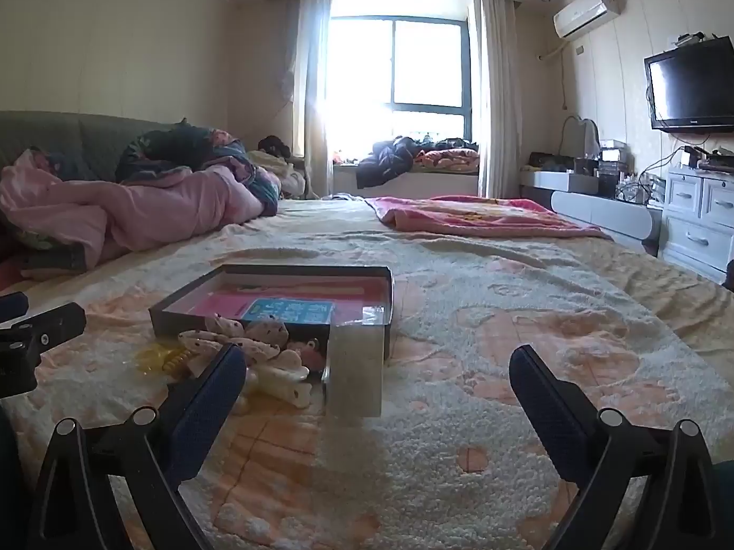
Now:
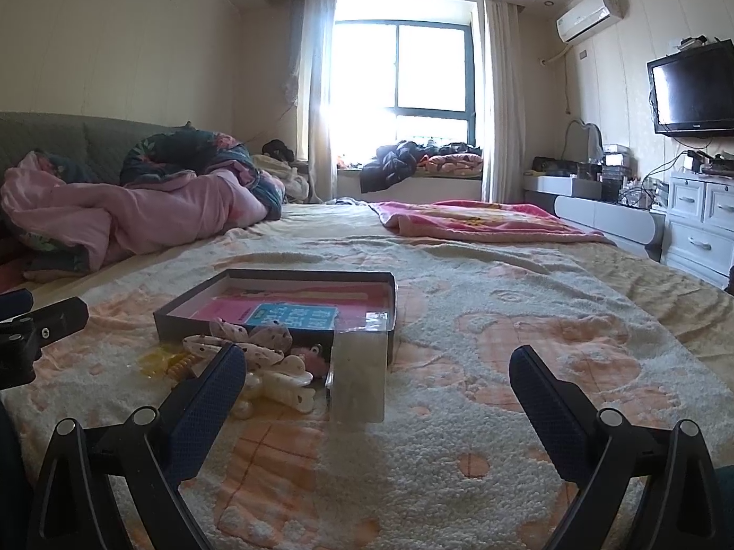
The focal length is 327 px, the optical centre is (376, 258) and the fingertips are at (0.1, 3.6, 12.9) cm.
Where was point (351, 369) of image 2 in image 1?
[347, 364]
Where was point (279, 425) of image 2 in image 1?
[276, 420]
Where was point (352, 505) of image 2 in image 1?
[350, 501]
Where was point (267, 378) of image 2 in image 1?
[263, 373]
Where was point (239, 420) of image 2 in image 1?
[236, 416]
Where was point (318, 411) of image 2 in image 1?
[315, 406]
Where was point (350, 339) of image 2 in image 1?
[346, 333]
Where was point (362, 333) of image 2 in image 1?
[358, 327]
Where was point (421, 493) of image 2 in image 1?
[419, 488]
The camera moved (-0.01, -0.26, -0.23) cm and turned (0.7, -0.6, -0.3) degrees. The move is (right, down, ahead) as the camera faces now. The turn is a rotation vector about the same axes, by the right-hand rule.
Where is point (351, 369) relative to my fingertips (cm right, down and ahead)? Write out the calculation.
Same point in image 1: (347, 364)
Lens distortion: small
With the camera's turn undone = (347, 364) rotated by (-0.7, 0.6, 0.3) degrees = (350, 368)
Parallax in x = 350 − 351 = -1 px, too small to triangulate
Depth ≈ 23.0 cm
Right of the camera ≈ -1.9 cm
Down from the camera ≈ 8.2 cm
From the fingertips = (right, down, depth) − fingertips = (-1.9, 8.2, 23.0) − (0.1, 3.6, 12.9) = (-2.0, 4.6, 10.1) cm
If I closed now, would that point be between the fingertips? no
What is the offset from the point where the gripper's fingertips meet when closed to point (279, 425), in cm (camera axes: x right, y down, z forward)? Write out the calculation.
Same point in image 1: (276, 420)
Lens distortion: too large to triangulate
Depth ≈ 22.3 cm
Right of the camera ≈ -7.6 cm
Down from the camera ≈ 13.0 cm
From the fingertips = (right, down, depth) − fingertips = (-7.6, 13.0, 22.3) − (0.1, 3.6, 12.9) = (-7.7, 9.4, 9.4) cm
If I closed now, would that point be between the fingertips? no
